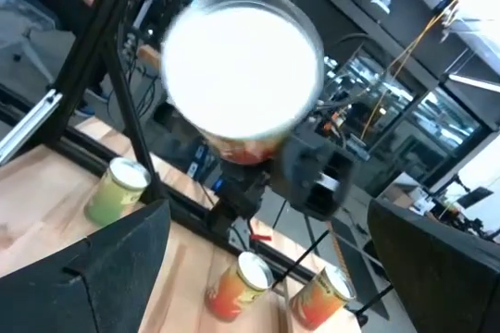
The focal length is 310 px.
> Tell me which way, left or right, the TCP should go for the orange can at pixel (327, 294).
Right
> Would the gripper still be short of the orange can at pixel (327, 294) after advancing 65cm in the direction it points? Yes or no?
No
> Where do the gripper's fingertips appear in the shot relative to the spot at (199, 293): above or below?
Above
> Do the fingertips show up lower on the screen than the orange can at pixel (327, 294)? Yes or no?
No
